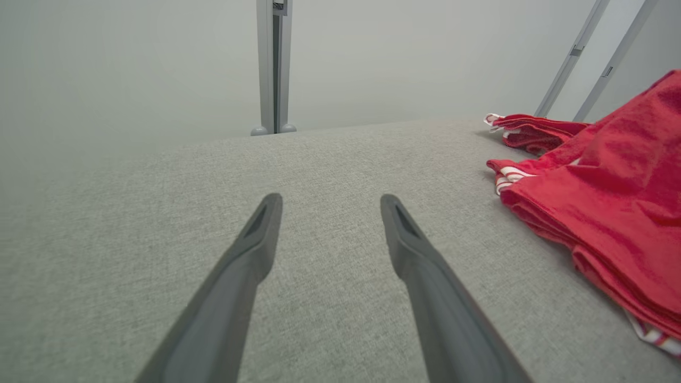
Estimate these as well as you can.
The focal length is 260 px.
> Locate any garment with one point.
(611, 176)
